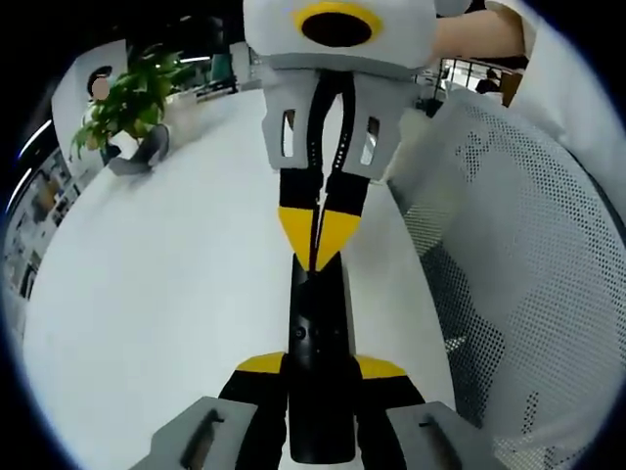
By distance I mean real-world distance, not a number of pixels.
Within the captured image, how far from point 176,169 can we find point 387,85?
0.385m

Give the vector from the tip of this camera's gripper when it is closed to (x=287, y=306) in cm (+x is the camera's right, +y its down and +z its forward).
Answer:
(-2.4, -1.0, 2.1)

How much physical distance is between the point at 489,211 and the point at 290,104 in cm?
18.9

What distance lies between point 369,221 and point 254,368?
16.3cm

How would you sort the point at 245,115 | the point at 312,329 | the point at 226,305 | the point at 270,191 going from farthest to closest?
the point at 245,115 → the point at 270,191 → the point at 226,305 → the point at 312,329

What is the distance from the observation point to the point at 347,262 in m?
0.169

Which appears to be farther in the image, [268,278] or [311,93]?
[268,278]

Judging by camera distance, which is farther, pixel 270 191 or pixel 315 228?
pixel 270 191

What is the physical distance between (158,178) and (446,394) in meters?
0.501

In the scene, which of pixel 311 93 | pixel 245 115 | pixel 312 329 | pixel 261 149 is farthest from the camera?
pixel 245 115

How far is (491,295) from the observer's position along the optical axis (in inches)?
5.89

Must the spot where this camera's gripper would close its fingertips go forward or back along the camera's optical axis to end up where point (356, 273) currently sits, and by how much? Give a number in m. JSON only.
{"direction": "forward", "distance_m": 0.038}

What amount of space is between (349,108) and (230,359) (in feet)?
0.568

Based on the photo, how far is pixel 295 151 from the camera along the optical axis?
0.097m

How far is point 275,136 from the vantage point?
3.66 inches

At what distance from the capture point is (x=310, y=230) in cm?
11.8

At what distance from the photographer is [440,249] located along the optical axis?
0.675ft

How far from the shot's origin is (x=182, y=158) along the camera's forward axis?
32.6cm

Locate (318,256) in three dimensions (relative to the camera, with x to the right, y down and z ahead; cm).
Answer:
(-0.3, 0.3, 12.8)

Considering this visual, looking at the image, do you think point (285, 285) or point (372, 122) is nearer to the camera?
point (372, 122)

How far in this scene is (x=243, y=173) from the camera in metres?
0.260

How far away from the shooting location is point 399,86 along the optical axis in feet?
0.244

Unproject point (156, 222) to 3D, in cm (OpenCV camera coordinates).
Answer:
(-22.1, -3.8, 20.6)

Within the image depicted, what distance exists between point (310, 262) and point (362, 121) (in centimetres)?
9.0

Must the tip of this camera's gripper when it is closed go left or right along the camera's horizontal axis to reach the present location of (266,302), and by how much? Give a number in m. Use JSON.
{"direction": "left", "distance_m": 0.040}

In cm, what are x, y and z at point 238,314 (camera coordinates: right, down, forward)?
(-6.4, 4.7, 14.1)

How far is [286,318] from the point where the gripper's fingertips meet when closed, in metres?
0.029
